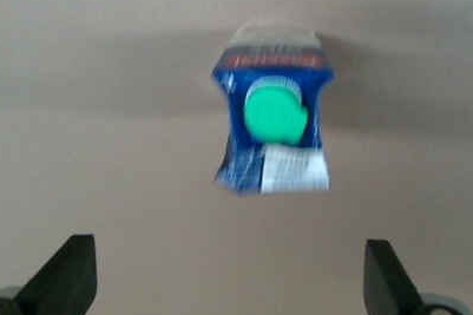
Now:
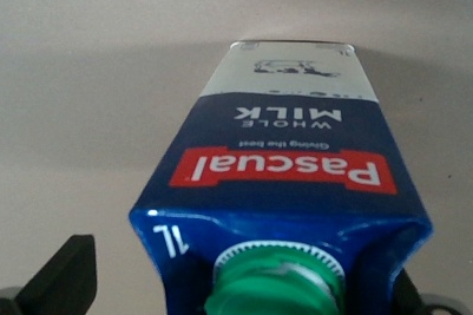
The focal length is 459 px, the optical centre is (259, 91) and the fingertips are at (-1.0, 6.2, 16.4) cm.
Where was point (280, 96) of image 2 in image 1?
[271, 44]
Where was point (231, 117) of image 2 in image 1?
[248, 49]
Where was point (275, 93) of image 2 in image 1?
[268, 43]
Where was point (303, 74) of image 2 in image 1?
[282, 41]
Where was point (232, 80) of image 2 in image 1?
[242, 41]
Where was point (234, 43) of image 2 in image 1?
[239, 28]
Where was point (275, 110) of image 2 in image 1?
[268, 48]
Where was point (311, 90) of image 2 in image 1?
[287, 43]
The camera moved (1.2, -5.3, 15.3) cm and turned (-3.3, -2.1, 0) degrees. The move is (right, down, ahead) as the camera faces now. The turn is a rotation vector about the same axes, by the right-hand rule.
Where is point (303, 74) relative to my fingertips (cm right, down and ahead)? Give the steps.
Match in image 1: (282, 41)
Lens distortion: small
Corrected for the turn = (282, 41) rotated by (3.3, 2.1, 0) degrees = (299, 14)
Parallax in y = 14 − 74 = -60 px
Pixels from centre = 14 − 91 = -77 px
Depth = (focal length × move down − pixels from centre × move ahead) / parallax = (459 × (-5.3) − (-77) × 15.3) / (-60) = (-2432.7 − (-1178.1)) / (-60) = -1254.6 / (-60) = 20.9 cm
Right of the camera = (x − centre x) × depth / focal length = (303 − 259) × 20.9 / 459 = 2.0 cm
Down from the camera = (y − centre y) × depth / focal length = (74 − 91) × 20.9 / 459 = -0.8 cm
Offset = (right, down, depth) − fingertips = (2.0, -0.8, 20.9) − (-1.0, 6.2, 16.4) = (3.0, -7.0, 4.5) cm
Between the fingers? no
